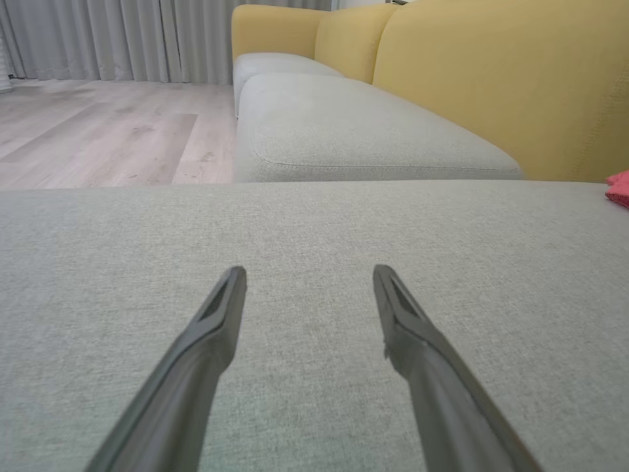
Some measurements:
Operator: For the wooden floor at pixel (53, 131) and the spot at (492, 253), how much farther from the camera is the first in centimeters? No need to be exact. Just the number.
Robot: 135
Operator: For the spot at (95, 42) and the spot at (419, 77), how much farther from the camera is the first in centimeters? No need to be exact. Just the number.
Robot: 171
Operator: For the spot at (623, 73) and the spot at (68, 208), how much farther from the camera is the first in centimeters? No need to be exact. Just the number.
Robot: 27
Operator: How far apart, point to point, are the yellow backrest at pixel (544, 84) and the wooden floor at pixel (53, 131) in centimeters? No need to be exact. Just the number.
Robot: 204
